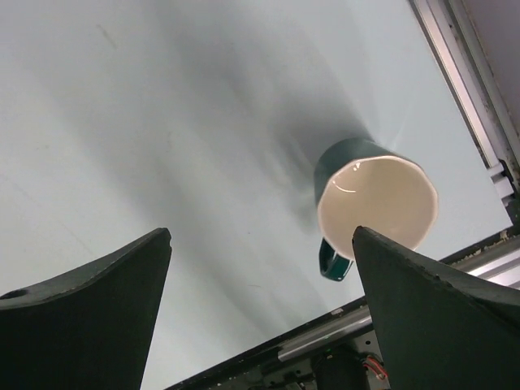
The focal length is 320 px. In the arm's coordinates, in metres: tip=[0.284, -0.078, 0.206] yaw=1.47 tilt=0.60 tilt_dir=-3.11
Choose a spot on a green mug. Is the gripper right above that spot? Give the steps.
Green mug: pixel (374, 199)
Going straight down, the gripper lands at: (279, 161)
Offset right in the image ~ 0.088 m
Offset up in the image ~ -0.026 m
Image right, in the arm's axes = (cos(yaw), sin(yaw)) = (cos(1.47), sin(1.47)) = (0.101, 0.995)
Image up, in the arm's axes = (-sin(yaw), cos(yaw)) = (-0.995, 0.101)
Move = offset right * image right + offset up * image up = 0.088 * (0.101, 0.995) + (-0.026) * (-0.995, 0.101) = (0.035, 0.085) m
Goal = tip + move = (0.284, -0.078) + (0.035, 0.085) = (0.319, 0.007) m
Distance to move = sqrt(0.035**2 + 0.085**2) = 0.092 m
Lined up (within 0.02 m)? 0.092 >= 0.02, so no
